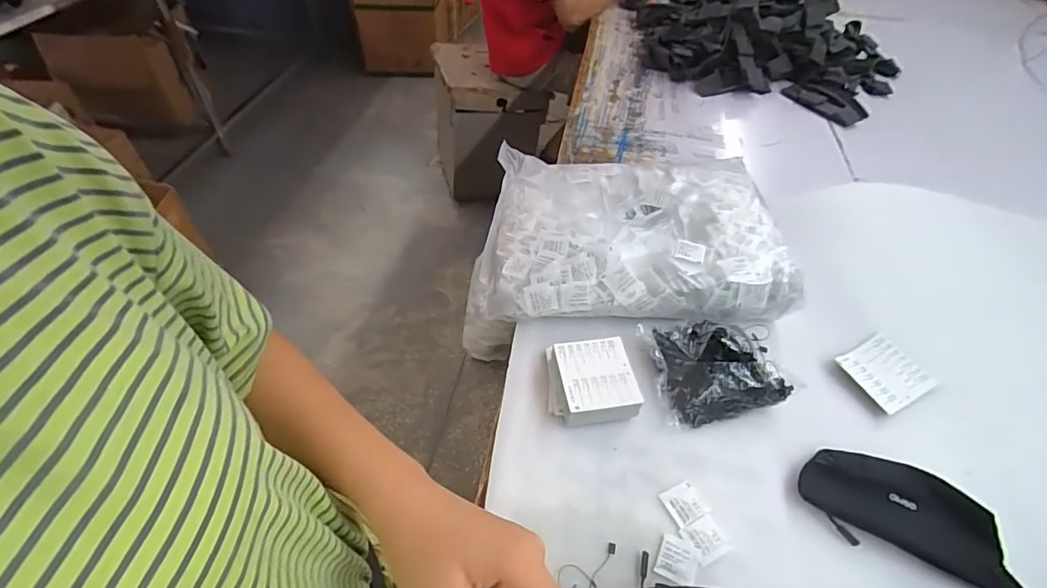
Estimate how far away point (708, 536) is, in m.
0.524
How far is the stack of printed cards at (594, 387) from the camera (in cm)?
63.0
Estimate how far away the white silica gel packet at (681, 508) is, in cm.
55.4
